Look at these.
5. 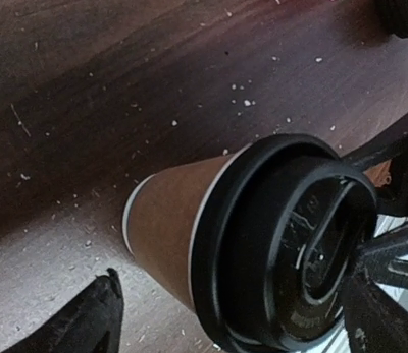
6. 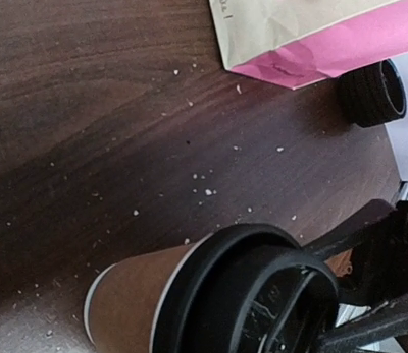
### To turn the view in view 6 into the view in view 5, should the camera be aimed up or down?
Down.

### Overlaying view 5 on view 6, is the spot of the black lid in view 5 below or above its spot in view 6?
Above.

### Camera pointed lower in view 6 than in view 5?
No.

